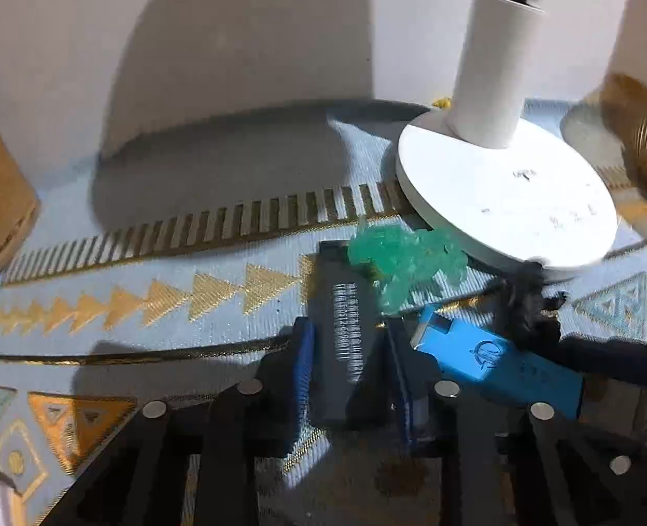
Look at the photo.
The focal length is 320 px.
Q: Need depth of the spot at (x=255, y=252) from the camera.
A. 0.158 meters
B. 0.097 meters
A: A
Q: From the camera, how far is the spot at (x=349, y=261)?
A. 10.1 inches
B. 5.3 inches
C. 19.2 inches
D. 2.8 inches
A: B
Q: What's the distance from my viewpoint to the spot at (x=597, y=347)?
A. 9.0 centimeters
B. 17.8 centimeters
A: A
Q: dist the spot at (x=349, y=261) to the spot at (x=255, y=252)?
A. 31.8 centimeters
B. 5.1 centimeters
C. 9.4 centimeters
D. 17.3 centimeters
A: B
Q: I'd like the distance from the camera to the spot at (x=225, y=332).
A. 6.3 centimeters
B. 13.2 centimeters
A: B
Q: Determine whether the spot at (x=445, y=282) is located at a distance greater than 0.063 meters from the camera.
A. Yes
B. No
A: A
